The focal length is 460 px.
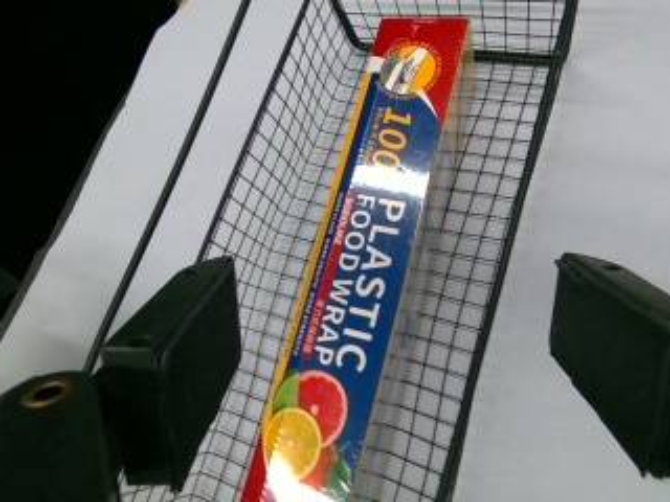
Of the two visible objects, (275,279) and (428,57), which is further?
(275,279)

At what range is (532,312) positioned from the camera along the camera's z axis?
24.1cm

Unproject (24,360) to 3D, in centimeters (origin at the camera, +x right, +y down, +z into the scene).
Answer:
(-23.8, 8.4, 35.9)

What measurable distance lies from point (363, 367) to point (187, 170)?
23.0cm

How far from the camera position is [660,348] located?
6.4 centimetres

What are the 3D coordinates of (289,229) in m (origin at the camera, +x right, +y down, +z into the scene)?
(-0.030, -0.015, 0.313)

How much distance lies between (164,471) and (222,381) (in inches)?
0.83

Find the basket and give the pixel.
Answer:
[501,260]

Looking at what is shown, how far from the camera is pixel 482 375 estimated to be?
0.790ft

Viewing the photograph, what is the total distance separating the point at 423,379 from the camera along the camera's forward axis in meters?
0.251

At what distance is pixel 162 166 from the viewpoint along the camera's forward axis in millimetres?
369

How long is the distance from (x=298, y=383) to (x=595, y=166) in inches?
7.94

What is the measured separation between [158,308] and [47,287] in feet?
1.184

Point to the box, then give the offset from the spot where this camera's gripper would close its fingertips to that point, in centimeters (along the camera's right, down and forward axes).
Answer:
[375, 272], offset (0.5, 0.4, 10.3)

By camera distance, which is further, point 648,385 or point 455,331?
point 455,331

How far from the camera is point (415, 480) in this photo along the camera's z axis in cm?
23.7

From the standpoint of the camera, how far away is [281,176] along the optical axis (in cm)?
32.8

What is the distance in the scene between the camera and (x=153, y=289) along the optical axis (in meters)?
0.336

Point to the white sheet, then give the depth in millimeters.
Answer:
(668, 126), 242 millimeters

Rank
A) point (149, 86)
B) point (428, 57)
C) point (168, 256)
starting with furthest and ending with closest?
point (149, 86), point (168, 256), point (428, 57)
